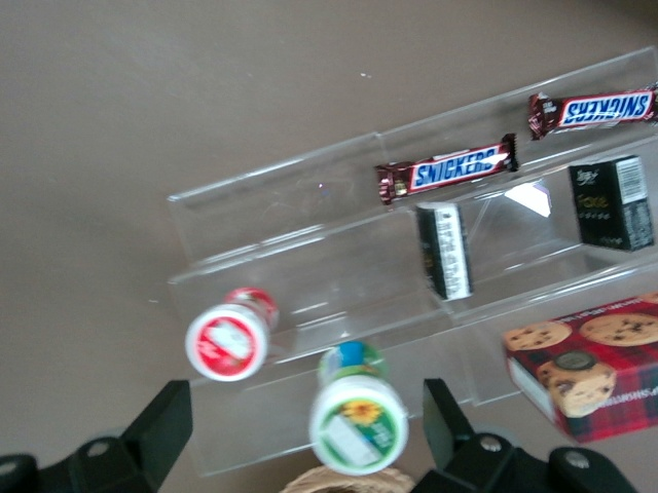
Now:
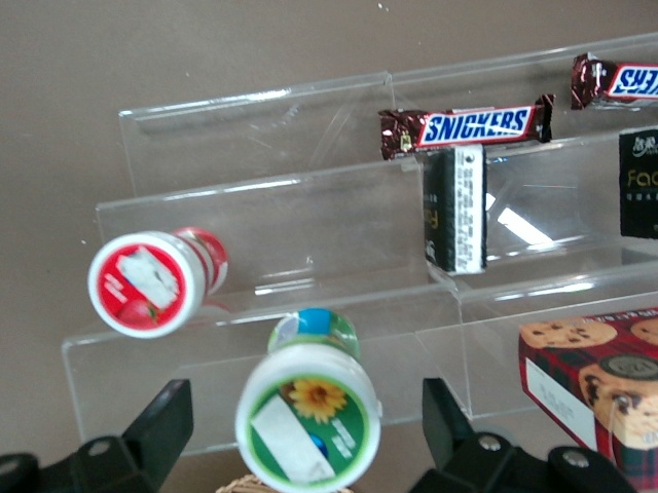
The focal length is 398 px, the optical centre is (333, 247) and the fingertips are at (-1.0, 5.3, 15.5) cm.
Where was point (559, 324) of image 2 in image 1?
[531, 328]
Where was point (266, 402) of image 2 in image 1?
[330, 418]
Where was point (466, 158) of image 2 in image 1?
[443, 215]
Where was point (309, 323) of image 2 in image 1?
[348, 356]
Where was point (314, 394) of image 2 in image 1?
[360, 410]
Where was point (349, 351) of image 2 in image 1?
[378, 375]
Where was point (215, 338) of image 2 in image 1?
[278, 371]
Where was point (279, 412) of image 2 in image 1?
[339, 423]
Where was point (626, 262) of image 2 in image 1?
[586, 268]
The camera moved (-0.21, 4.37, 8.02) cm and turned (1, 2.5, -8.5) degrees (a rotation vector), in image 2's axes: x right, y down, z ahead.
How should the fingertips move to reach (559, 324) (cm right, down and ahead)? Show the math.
Same point in image 1: (531, 328)
Lens distortion: small
Without the rotation = (531, 328) rotated by (-1, -2.5, 8.5) degrees = (496, 360)
Disparity in x = 496 − 559 = -63 px
Pixels from centre = 496 − 333 = 163 px
Depth = (focal length × move right − pixels from centre × move ahead) / disparity = (398 × (-0.21) − 163 × 8.02) / (-63) = (-83.58 − 1307.26) / (-63) = -1390.84 / (-63) = 22.1 cm
Right of the camera ≈ 12.7 cm
Down from the camera ≈ 4.3 cm
From the fingertips = (right, down, depth) − fingertips = (12.7, 4.3, 22.1) − (-1.0, 5.3, 15.5) = (13.7, -1.0, 6.6) cm
Would the fingertips close on that exact spot? no
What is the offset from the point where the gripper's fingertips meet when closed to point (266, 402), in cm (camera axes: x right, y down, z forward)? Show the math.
Same point in image 1: (330, 418)
Lens distortion: small
Without the rotation = (330, 418) rotated by (-1, -2.5, 8.5) degrees = (287, 423)
Disparity in x = 287 − 266 = 21 px
Pixels from centre = 287 − 333 = -46 px
Depth = (focal length × move right − pixels from centre × move ahead) / disparity = (398 × (-0.21) − (-46) × 8.02) / 21 = (-83.58 − (-368.92)) / 21 = 285.34 / 21 = 13.6 cm
Right of the camera = (x − centre x) × depth / focal length = (266 − 333) × 13.6 / 398 = -2.3 cm
Down from the camera = (y − centre y) × depth / focal length = (402 − 247) × 13.6 / 398 = 5.3 cm
From the fingertips = (right, down, depth) − fingertips = (-2.3, 5.3, 13.6) − (-1.0, 5.3, 15.5) = (-1.3, 0.0, -1.9) cm
Would the fingertips close on that exact spot? yes
